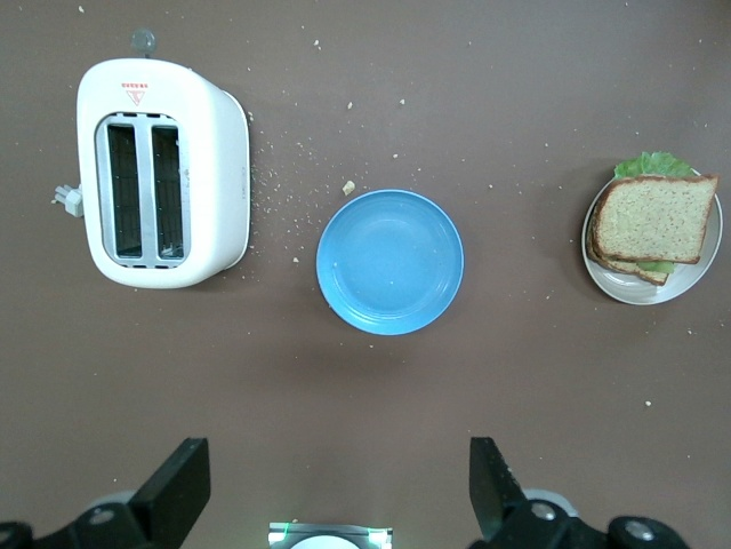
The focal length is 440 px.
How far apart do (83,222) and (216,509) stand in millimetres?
470

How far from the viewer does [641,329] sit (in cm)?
65.5

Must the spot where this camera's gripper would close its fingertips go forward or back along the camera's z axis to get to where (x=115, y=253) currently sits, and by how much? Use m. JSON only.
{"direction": "forward", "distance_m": 0.274}

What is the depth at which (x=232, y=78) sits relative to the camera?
0.560 m

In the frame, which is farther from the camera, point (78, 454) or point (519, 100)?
point (78, 454)

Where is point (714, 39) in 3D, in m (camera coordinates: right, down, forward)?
(0.450, -0.313, 0.575)

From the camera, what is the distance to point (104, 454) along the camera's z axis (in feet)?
2.168

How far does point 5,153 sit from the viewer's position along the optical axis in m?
0.566

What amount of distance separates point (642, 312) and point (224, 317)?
1.999ft

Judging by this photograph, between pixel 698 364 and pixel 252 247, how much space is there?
2.254 ft

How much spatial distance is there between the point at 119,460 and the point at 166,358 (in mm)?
184

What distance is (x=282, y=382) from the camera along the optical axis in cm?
64.9

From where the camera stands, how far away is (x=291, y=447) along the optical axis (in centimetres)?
67.2

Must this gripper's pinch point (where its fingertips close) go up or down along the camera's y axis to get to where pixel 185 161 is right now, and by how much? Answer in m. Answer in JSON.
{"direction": "up", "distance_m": 0.175}

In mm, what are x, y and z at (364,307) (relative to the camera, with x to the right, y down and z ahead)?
(-6, 38, 622)

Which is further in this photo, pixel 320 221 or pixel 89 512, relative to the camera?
pixel 320 221

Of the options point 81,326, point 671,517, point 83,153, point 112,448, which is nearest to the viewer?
point 83,153

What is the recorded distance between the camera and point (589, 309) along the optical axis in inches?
25.39

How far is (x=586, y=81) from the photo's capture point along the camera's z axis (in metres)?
0.579

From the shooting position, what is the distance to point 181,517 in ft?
0.420

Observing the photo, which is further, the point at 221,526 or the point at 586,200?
the point at 221,526

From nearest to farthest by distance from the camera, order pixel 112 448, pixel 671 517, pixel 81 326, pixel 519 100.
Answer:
pixel 519 100 < pixel 81 326 < pixel 112 448 < pixel 671 517

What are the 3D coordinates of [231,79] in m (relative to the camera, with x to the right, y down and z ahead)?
(-0.176, -0.255, 0.560)

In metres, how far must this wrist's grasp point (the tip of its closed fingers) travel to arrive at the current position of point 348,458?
0.557

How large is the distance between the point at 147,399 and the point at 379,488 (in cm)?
37.7

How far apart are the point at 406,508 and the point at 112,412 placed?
18.58 inches

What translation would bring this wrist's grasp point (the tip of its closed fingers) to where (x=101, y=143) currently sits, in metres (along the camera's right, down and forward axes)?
(-0.245, -0.191, 0.253)
